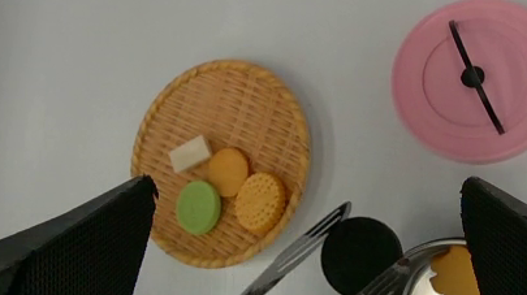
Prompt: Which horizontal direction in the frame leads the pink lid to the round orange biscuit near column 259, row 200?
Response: left

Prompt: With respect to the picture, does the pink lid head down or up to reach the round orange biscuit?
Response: down

